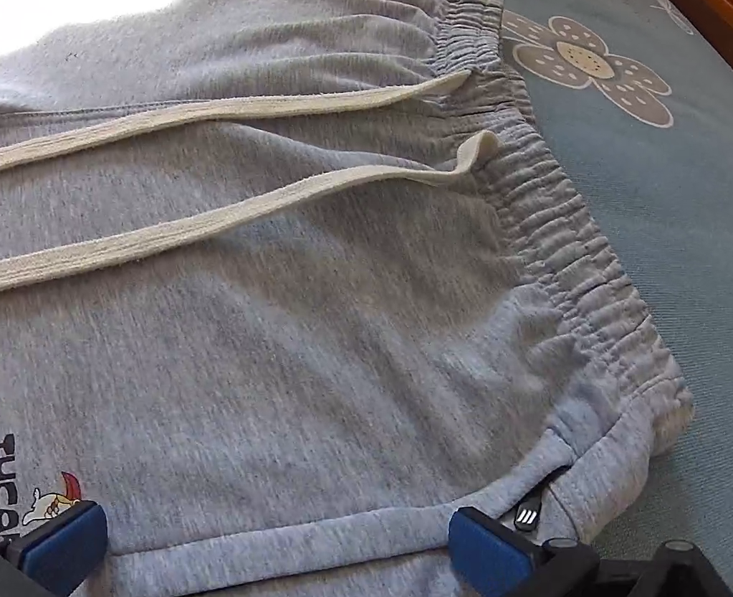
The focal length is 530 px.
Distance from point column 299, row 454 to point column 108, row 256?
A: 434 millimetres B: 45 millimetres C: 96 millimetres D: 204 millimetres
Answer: C
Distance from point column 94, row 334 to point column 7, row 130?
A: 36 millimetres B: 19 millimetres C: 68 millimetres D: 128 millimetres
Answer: D
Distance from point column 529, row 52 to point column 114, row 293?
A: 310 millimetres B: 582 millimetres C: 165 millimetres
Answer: A
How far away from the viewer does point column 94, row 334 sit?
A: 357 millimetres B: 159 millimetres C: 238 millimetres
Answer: B
